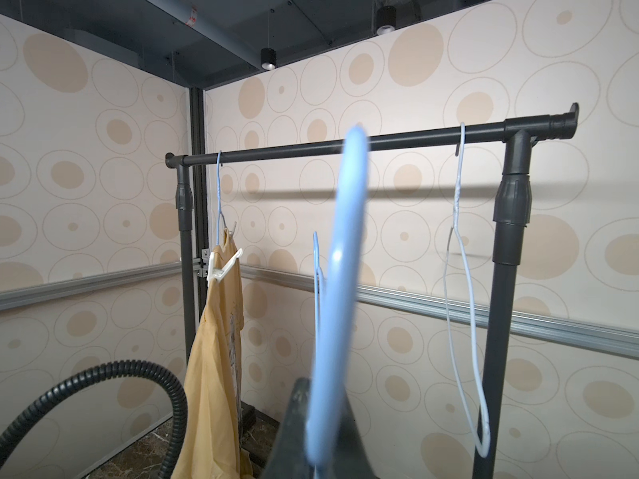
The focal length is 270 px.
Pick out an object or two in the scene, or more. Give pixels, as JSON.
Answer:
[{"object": "hanger", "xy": [346, 248]}]

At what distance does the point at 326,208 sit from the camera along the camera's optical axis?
0.663 meters

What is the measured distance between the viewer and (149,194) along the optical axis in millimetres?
766

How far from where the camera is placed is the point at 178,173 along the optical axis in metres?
0.547

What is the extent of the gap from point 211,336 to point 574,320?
1.864 feet

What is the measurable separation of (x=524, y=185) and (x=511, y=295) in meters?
0.112

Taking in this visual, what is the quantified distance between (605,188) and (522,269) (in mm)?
160

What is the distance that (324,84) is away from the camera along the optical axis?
24.72 inches

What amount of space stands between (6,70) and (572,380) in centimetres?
117.3

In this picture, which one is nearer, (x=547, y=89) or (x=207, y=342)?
(x=207, y=342)

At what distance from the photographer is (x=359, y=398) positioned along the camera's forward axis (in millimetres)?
681

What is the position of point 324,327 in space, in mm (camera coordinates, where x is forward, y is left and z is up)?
(60, -1, -19)

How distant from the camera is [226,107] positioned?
0.804 metres

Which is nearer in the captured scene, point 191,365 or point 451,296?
point 191,365

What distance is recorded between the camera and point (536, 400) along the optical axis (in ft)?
1.610

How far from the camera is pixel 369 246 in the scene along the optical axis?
2.032 ft

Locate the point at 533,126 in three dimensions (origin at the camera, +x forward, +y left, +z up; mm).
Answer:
(272, -217, 107)

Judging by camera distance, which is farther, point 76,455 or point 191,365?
point 76,455
